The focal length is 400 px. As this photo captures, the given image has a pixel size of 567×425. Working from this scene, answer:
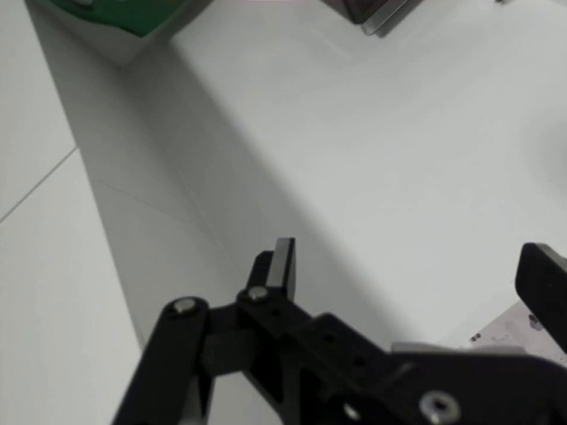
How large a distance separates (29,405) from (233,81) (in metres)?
0.804

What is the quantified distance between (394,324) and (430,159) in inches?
10.98

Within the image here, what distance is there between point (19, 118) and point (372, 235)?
0.621 meters

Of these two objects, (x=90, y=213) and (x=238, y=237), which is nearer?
(x=90, y=213)

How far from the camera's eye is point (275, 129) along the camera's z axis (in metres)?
0.878

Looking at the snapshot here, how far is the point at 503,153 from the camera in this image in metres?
0.606

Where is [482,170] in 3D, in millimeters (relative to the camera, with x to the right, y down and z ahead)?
(312, -66, 613)

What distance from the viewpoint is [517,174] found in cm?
58.4

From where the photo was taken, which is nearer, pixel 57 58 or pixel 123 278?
pixel 123 278

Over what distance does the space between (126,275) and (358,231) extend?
1.244 ft

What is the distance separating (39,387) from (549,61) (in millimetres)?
813

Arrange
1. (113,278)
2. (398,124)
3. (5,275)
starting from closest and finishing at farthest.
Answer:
(113,278) → (5,275) → (398,124)

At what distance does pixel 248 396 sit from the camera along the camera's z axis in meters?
0.473

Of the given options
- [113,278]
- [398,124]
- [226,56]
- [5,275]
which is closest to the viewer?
[113,278]

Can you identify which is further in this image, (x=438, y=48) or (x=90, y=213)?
(x=438, y=48)

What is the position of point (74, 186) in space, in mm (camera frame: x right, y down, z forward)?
(-268, -33, 541)

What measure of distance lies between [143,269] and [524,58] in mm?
671

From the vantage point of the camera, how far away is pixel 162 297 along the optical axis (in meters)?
0.476

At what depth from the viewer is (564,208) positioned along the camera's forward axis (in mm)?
534

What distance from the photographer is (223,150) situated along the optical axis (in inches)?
36.68

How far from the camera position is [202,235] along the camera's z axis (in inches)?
29.90

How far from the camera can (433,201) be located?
2.082 feet

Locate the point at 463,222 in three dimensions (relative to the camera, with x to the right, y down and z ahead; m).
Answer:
(0.274, 0.015, 0.598)
